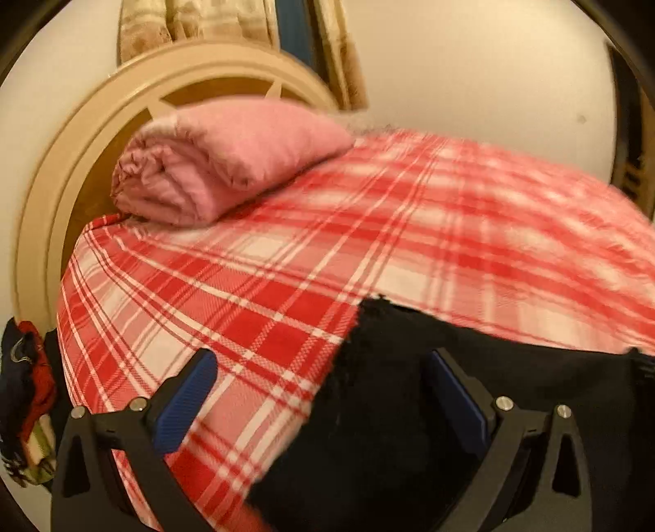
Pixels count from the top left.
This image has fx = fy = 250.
Input: the rolled pink blanket at 221,163 vs the point at 385,281, which is further away
[1] the rolled pink blanket at 221,163
[2] the point at 385,281
Output: 1
Input: Determine whether the point at 301,400 is located at a distance greater than 8 centimeters from the camera.
[1] Yes
[2] No
Output: 1
Input: I need the actual distance from the rolled pink blanket at 221,163 to the point at 485,135, not the on-screen one.
[1] 131.0 centimeters
[2] 195.9 centimeters
Output: 2
Input: Figure out whether the point at 261,211 or the point at 298,357 is nearer the camera.
[1] the point at 261,211
[2] the point at 298,357
Output: 2
Input: What distance is there between the point at 301,400 and the point at 175,415?
[1] 19.5 centimeters
[2] 9.7 centimeters
Output: 2
Input: Does the point at 175,415 sit beyond the 14 centimeters mark from the camera?
[1] Yes
[2] No
Output: 2
Input: Which is farther out, the point at 525,310 or the point at 485,135?
[1] the point at 525,310
[2] the point at 485,135
Output: 2
Input: I need the actual distance from the point at 525,310 to the point at 261,211, not the on-screen one.
[1] 78.7 centimeters
[2] 38.1 centimeters
Output: 2
